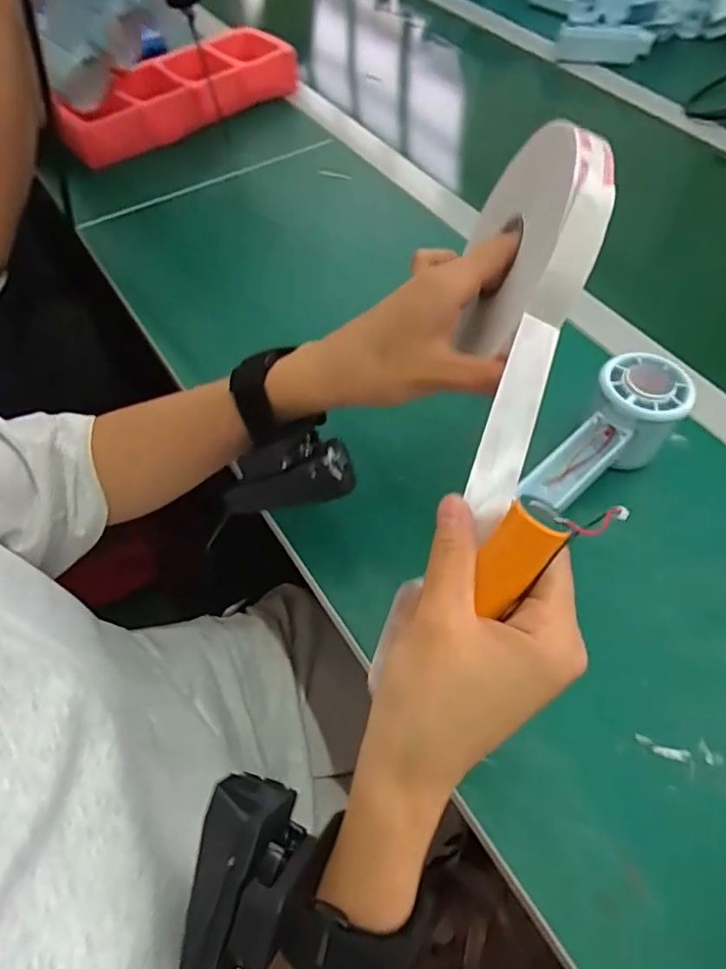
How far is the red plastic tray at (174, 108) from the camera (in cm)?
62.9
